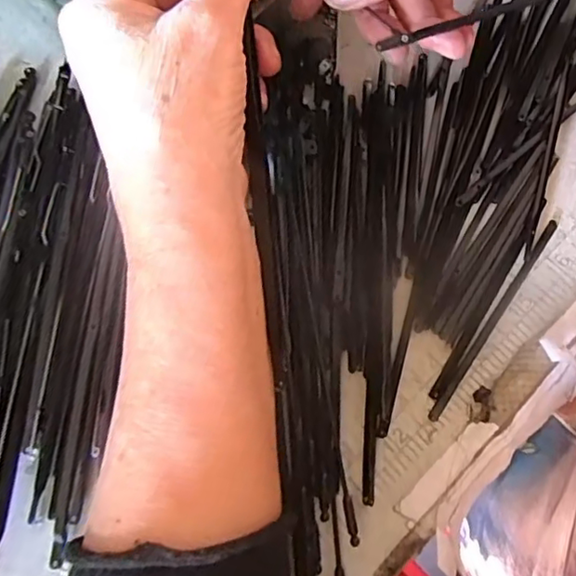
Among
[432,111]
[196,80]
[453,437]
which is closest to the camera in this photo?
[196,80]

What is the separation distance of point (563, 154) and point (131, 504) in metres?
0.217

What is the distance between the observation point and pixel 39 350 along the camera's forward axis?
282mm

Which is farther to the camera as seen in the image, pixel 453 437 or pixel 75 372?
pixel 75 372

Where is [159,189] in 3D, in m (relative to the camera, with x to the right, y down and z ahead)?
(-0.037, -0.031, 0.185)

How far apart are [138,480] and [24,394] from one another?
11.9 centimetres

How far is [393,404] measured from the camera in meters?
0.245

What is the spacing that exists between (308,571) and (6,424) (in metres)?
0.139

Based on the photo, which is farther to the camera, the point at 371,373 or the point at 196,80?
the point at 371,373

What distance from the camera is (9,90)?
1.081 feet

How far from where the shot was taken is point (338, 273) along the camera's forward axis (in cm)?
25.3

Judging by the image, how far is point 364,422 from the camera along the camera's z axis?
24.9 cm

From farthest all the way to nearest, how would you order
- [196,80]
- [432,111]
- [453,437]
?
[432,111] > [453,437] > [196,80]

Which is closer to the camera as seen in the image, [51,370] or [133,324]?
[133,324]

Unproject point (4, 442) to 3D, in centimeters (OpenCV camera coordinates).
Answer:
(-11.2, 6.1, 27.7)

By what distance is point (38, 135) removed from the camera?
0.299 meters

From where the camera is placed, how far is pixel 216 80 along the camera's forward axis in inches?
7.40

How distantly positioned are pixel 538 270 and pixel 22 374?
226 mm

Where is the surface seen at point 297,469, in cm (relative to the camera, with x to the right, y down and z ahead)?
(0.6, 7.0, 24.5)

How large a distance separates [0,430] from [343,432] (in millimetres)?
142

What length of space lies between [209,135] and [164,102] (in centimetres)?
1.6

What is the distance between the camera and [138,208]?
190 mm

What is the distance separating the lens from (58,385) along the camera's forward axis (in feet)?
0.911
